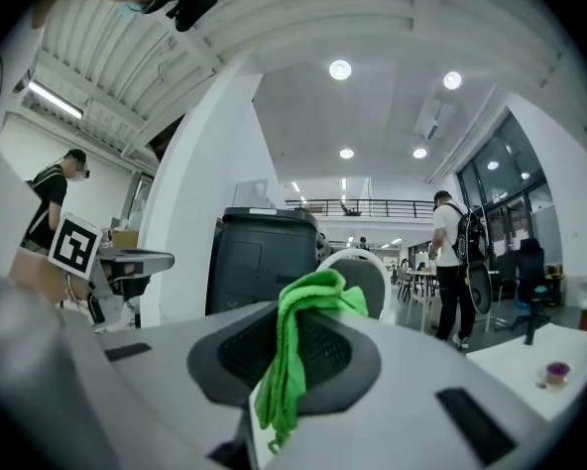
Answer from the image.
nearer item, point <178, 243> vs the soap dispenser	Not in this picture.
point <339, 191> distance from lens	561.3 centimetres.
